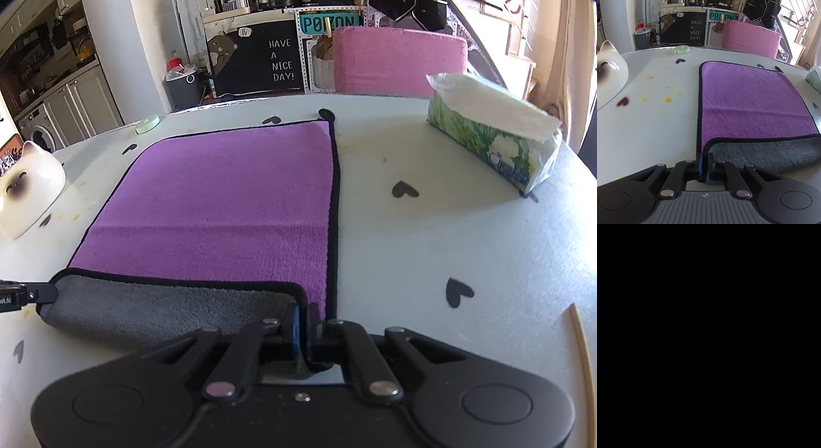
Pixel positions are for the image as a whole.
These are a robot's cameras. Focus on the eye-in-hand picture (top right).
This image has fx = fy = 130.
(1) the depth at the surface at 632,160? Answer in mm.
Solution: 154 millimeters.
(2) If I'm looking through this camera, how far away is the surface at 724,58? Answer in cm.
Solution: 38.2 centimeters.
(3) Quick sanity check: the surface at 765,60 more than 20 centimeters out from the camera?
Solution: Yes.
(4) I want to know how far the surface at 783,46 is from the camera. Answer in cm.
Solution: 154.6 centimeters.
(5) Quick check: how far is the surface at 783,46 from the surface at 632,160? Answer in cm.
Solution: 216.9 centimeters.
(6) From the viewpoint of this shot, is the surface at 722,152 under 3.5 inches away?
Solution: No.
